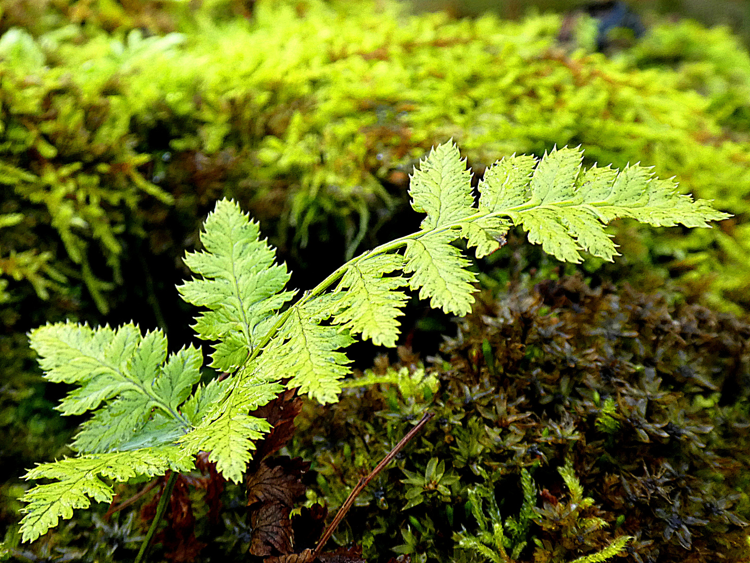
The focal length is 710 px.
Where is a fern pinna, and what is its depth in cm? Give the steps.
Location: (310, 326)
Endpoints: (32, 473), (646, 168)
Span in the image = √((646 − 32)² + (473 − 168)²) = 686 px
Physical span ≈ 13.9 cm
Depth = focal length × physical span ÷ span in the image = 710 × 13.9 ÷ 686 = 14.4 cm
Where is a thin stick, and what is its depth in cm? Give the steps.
Location: (366, 481)
Endpoints: (312, 558), (429, 412)
Span in the image = √((429 − 312)² + (558 − 412)²) = 187 px
Physical span ≈ 3.9 cm
Depth = focal length × physical span ÷ span in the image = 710 × 3.9 ÷ 187 = 14.8 cm
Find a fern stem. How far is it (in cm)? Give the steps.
Location: (349, 265)
Endpoints: (245, 362), (504, 213)
Span in the image = √((504 − 245)² + (362 − 213)²) = 299 px
Physical span ≈ 6.1 cm
Depth = focal length × physical span ÷ span in the image = 710 × 6.1 ÷ 299 = 14.5 cm
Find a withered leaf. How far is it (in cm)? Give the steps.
Location: (278, 422)
Endpoints: (257, 462), (292, 389)
Span in the image = √((292 − 257)² + (462 − 389)²) = 81 px
Physical span ≈ 1.7 cm
Depth = focal length × physical span ÷ span in the image = 710 × 1.7 ÷ 81 = 14.9 cm
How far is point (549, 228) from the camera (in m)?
0.139
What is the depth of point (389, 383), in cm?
18.3
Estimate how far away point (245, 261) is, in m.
0.157
